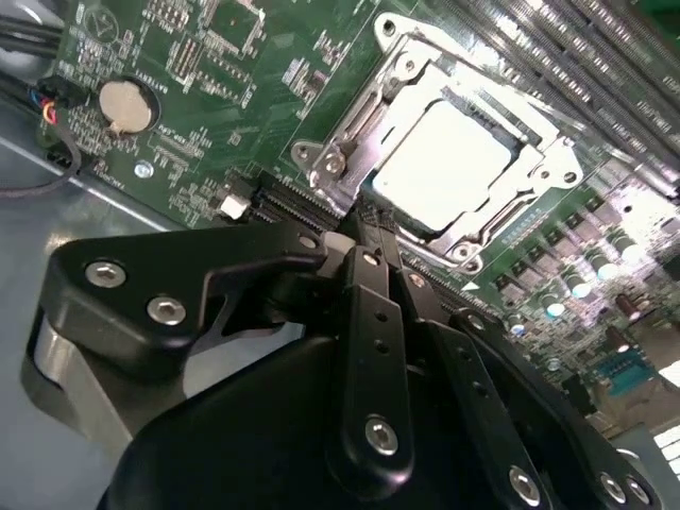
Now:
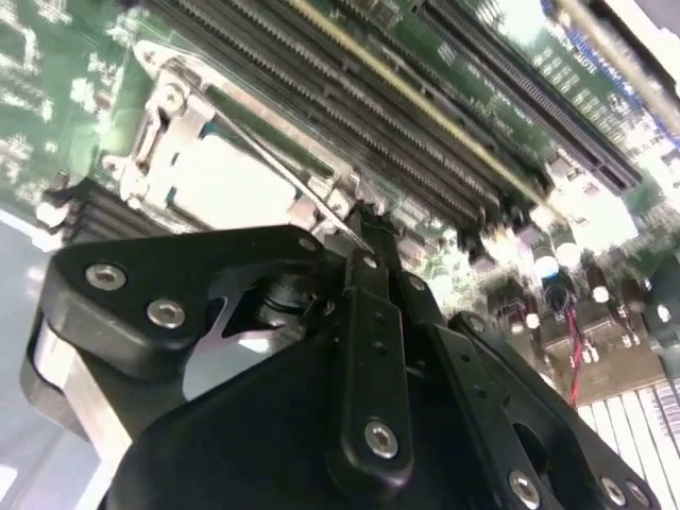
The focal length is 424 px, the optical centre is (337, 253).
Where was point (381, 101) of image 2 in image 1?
[612, 59]
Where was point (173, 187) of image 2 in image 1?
[374, 169]
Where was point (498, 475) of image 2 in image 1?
on the gripper
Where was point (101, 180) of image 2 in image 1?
[280, 172]
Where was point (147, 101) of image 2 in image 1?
[368, 76]
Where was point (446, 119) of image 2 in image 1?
[669, 73]
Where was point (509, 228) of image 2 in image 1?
out of view
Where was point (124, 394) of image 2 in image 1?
on the gripper
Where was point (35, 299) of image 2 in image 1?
hidden
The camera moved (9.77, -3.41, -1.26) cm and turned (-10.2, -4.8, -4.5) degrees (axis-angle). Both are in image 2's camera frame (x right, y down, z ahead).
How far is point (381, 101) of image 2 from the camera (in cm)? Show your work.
Match in image 1: (612, 59)
Lens distortion: small
Corrected for the turn = (612, 59) rotated by (10.2, 4.8, 4.5) degrees = (720, -30)
Parallax in x = 720 - 381 = 339 px
Pixels from centre = 720 - 337 = 383 px
Depth = (focal length · move right - pixels from centre · move ahead) / parallax = (424 · 9.77 - 383 · (-1.26)) / 339 = (4142.48 - (-482.58)) / 339 = 4625.06 / 339 = 13.6 cm
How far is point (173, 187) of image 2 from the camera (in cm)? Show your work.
Match in image 1: (374, 169)
Lens distortion: small
Corrected for the turn = (374, 169) rotated by (10.2, 4.8, 4.5) degrees = (423, 90)
Parallax in x = 423 - 173 = 250 px
Pixels from centre = 423 - 337 = 86 px
Depth = (focal length · move right - pixels from centre · move ahead) / parallax = (424 · 9.77 - 86 · (-1.26)) / 250 = (4142.48 - (-108.36)) / 250 = 4250.84 / 250 = 17.0 cm
